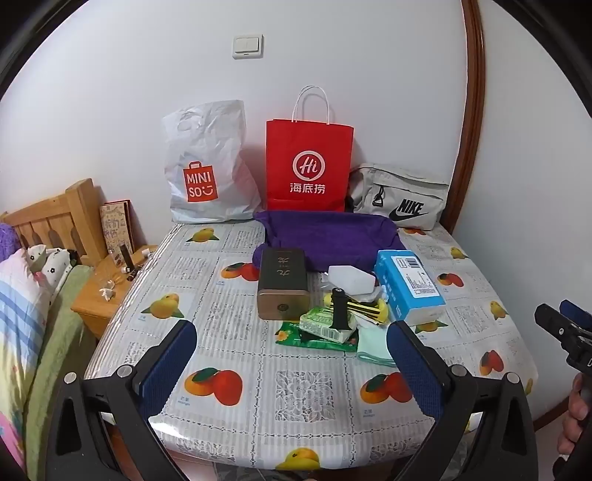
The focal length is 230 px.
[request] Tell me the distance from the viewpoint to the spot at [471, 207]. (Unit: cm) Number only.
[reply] 65.9
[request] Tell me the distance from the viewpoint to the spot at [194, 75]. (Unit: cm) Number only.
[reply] 48.0
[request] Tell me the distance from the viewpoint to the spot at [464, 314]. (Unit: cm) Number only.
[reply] 37.8
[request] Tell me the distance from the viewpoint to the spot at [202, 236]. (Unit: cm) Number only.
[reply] 54.8
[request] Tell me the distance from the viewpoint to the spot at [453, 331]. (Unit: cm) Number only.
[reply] 34.4
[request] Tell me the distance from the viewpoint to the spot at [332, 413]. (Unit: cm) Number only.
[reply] 24.3
